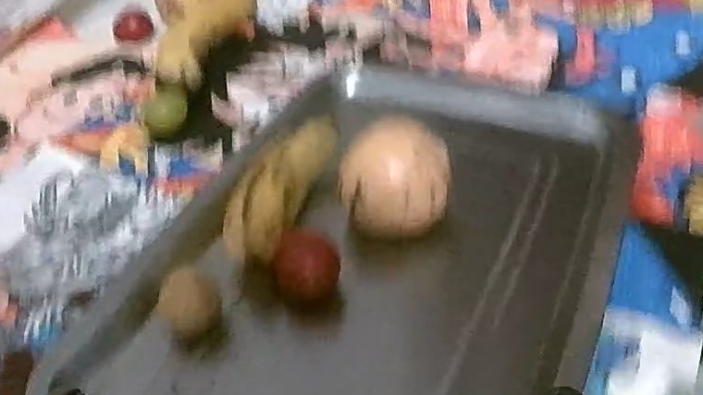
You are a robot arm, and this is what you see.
If the red tomato-like fruit at (308,265) is tapped gently on its right side as the camera sees it, so it shifts a bit, are the small tan round fruit at (190,302) and the red tomato-like fruit at (308,265) further apart or closer together afterwards?
Closer together.
Numbering them 1 and 2 from the left in this photo, which gets number 1, the red tomato-like fruit at (308,265) or the small tan round fruit at (190,302)?
The small tan round fruit.
In image terms, which way, right or left, should the gripper shift to go from the yellow banana over to the large striped beige melon-like fruit at (393,178)?
Right.
Scanning the picture right to left like Arabic text, which would you reach first, the yellow banana or the large striped beige melon-like fruit at (393,178)?
The large striped beige melon-like fruit.
